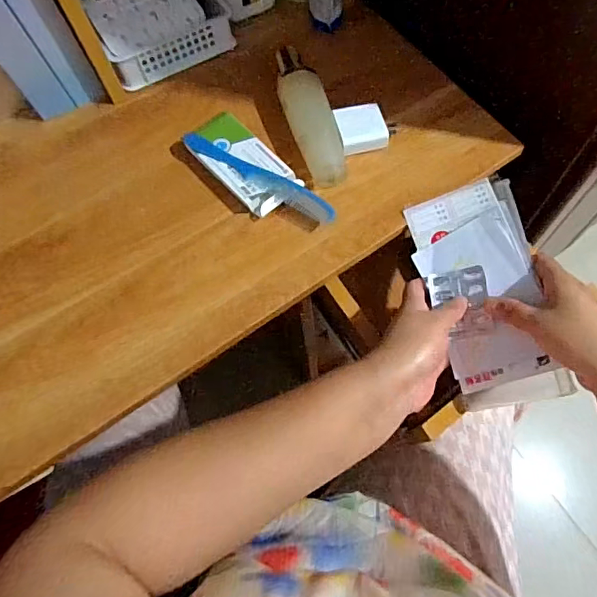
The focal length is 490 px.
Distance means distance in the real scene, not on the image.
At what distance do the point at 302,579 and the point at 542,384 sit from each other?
234mm

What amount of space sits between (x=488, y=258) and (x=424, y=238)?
0.220ft

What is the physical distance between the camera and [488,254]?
438 millimetres

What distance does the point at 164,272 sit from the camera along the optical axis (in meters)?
0.485

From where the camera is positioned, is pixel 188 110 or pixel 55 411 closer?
pixel 55 411

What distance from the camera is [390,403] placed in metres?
0.383

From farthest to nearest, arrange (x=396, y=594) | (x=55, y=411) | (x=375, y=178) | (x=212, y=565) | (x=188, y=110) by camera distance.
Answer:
1. (x=188, y=110)
2. (x=375, y=178)
3. (x=55, y=411)
4. (x=212, y=565)
5. (x=396, y=594)

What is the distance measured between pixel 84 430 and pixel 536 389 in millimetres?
374

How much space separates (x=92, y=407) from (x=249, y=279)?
161 millimetres

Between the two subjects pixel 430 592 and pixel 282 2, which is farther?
pixel 282 2

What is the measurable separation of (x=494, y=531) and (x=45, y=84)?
0.666m

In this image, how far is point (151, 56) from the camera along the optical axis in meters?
0.535

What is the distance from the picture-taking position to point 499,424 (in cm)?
59.9

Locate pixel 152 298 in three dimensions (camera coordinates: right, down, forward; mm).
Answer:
(-131, -5, 477)

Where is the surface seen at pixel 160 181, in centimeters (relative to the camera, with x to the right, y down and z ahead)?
(-14.3, -12.7, 52.3)

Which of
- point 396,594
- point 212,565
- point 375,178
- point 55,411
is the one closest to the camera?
point 396,594

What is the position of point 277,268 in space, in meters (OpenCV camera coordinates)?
(-0.017, -0.032, 0.474)

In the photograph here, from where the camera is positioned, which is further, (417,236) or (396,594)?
(417,236)

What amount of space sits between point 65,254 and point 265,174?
204 millimetres

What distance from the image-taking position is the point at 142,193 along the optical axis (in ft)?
1.707

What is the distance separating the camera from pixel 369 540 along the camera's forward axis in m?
0.440

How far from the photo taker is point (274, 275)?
472 millimetres

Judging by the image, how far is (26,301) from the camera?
0.482m
